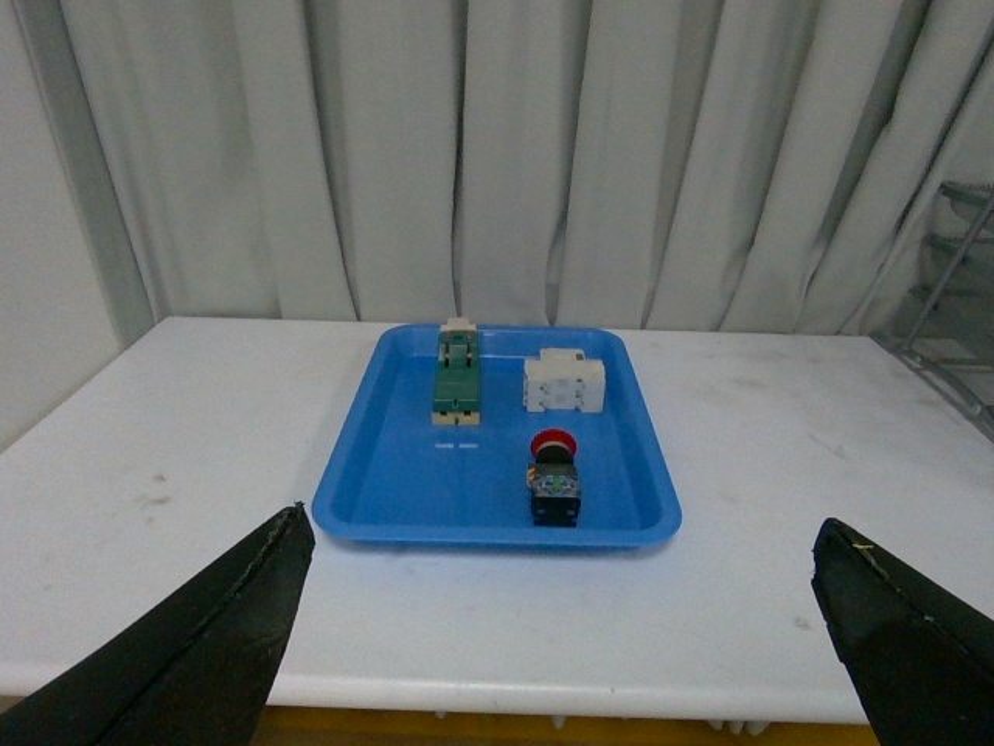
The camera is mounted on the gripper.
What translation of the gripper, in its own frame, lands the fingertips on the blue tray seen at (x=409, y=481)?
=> 80 mm left, 255 mm down, 323 mm forward
